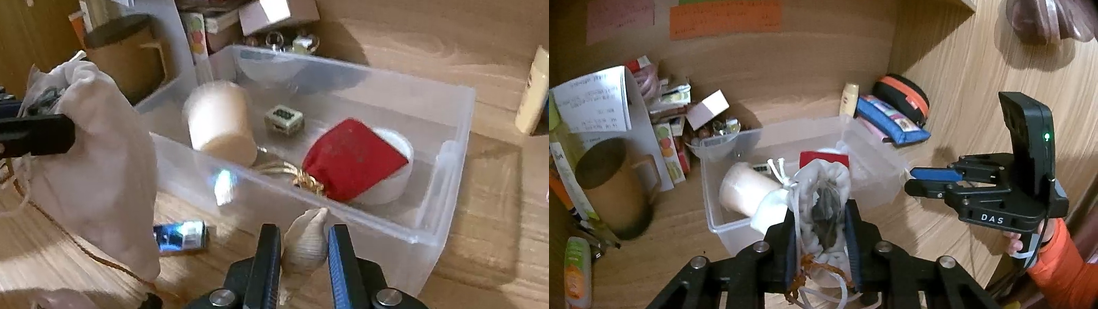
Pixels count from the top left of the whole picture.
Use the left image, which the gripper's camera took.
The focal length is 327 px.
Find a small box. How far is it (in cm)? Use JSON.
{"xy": [284, 119], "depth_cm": 31.8}
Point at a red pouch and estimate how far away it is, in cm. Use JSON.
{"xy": [352, 163], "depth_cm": 23.6}
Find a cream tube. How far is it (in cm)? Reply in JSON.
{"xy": [538, 89], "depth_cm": 27.1}
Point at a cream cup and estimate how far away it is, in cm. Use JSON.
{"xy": [221, 120], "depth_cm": 25.7}
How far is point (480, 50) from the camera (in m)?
0.326
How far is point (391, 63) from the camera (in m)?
0.393
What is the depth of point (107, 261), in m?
0.217
